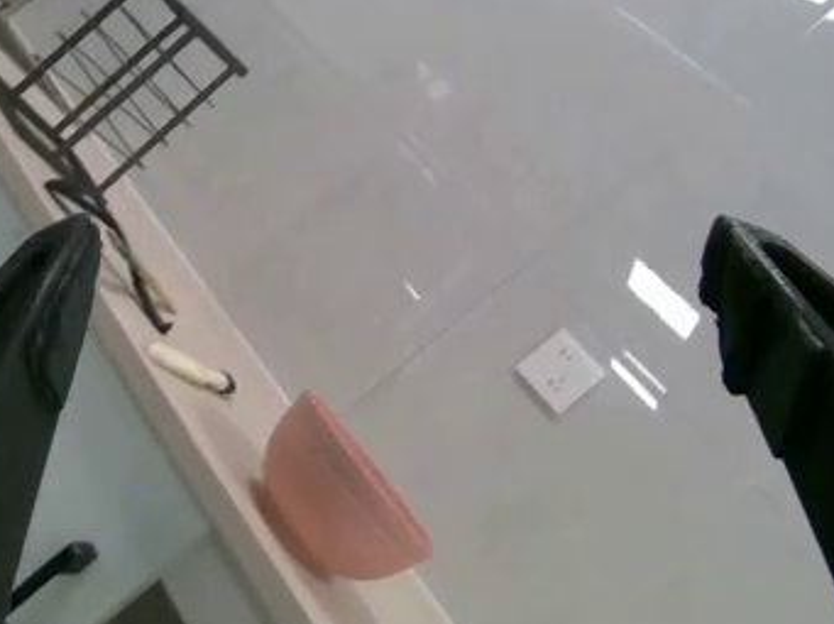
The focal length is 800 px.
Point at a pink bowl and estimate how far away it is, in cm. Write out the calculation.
Position in the image: (343, 485)
Edge pixels: (273, 432), (386, 576)
Size in the image = sqrt((386 - 273)^2 + (576 - 432)^2) = 183 px
Physical size ≈ 12.2 cm
Distance = focal length * physical size / size in the image = 800 * 12.2 / 183 = 53.3 cm
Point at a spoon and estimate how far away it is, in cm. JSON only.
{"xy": [123, 260], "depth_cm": 68.5}
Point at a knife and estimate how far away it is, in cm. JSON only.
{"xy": [191, 370], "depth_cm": 59.9}
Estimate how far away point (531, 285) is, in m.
1.15
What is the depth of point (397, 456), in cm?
110.0
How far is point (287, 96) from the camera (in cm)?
140.8
